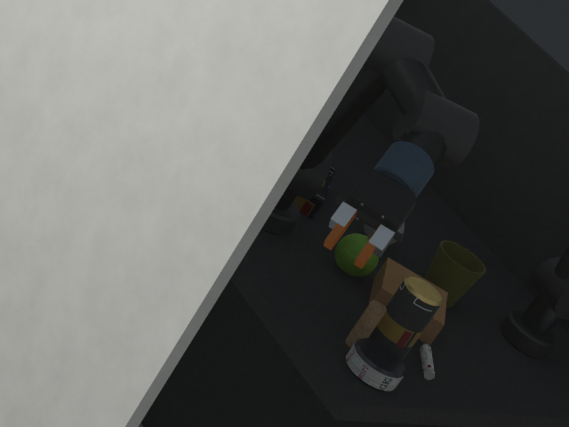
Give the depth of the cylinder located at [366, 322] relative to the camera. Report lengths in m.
~2.30 m

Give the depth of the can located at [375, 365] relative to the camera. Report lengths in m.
~2.23 m

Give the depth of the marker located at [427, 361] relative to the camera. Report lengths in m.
~2.38 m

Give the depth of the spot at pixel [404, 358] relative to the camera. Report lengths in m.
~2.35 m

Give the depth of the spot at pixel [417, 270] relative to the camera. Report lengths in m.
~2.71 m

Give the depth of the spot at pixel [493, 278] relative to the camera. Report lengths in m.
~2.87 m

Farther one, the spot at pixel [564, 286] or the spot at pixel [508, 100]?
the spot at pixel [508, 100]

